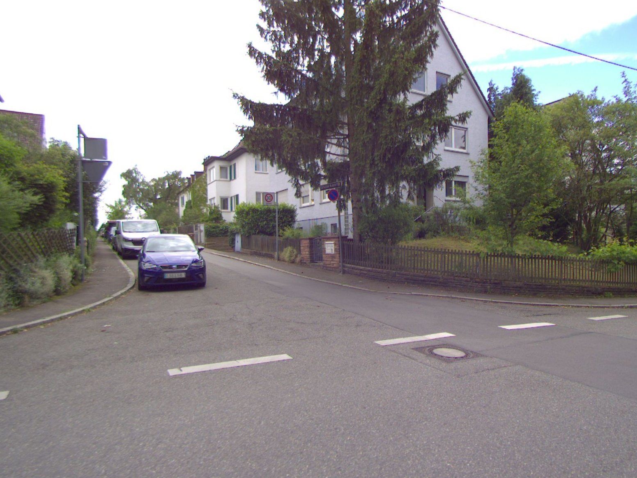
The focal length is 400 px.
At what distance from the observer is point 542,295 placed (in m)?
11.5

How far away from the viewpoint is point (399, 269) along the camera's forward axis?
42.8 ft

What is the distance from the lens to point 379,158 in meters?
11.8

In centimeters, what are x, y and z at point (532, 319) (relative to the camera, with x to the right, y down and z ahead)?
(434, 156, 798)

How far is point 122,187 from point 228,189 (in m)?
36.6

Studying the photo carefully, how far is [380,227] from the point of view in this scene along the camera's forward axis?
13.6 m

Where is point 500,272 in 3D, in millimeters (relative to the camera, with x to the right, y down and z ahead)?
(5568, 985, 12125)

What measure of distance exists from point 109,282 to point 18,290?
2.80 metres

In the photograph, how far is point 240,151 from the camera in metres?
36.8

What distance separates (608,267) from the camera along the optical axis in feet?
40.3

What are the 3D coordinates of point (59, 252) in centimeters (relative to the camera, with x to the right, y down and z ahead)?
(-625, 31, 1011)

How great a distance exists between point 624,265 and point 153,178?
63.4 m

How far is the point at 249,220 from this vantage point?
2305cm

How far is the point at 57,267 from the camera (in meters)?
9.77

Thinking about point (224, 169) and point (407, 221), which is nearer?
point (407, 221)

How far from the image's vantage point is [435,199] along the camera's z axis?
22542 mm

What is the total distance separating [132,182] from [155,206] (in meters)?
12.2

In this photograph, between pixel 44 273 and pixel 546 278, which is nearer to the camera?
pixel 44 273

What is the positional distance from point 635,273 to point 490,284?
16.8 feet

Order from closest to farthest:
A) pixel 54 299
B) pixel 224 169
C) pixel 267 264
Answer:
1. pixel 54 299
2. pixel 267 264
3. pixel 224 169

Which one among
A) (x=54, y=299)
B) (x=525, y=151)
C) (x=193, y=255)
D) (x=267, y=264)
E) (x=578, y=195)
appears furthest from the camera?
(x=578, y=195)

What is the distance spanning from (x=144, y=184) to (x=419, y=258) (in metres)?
60.5

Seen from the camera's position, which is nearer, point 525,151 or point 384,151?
point 384,151
